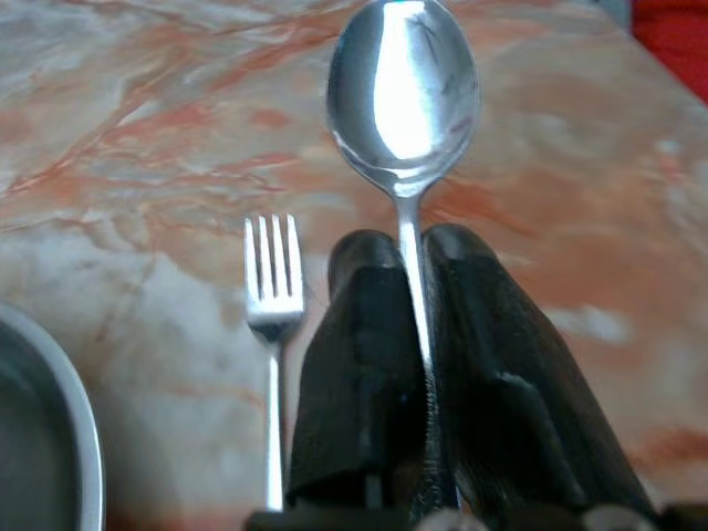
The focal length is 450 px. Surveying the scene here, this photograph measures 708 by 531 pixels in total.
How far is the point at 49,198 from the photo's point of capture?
0.229 meters

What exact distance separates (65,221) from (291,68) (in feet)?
0.582

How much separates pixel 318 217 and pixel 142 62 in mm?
212

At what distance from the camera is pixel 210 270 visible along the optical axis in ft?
0.638

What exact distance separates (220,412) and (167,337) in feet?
0.132

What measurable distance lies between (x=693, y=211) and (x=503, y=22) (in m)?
0.219

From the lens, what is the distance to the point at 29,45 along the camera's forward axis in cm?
34.2

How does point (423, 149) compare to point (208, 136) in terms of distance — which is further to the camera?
point (208, 136)

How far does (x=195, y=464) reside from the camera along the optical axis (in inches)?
5.61

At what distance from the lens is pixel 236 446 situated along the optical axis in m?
0.146

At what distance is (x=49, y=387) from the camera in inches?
5.28

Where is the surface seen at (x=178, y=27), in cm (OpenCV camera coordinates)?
(-14.1, -18.8, 35.6)

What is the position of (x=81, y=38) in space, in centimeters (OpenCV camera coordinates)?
(-21.5, -17.5, 34.8)

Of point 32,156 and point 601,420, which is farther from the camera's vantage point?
point 32,156

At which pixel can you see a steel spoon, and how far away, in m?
[404, 83], 0.116 m

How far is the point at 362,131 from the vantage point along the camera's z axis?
0.390 feet

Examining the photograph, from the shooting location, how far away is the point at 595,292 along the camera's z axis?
7.19 inches
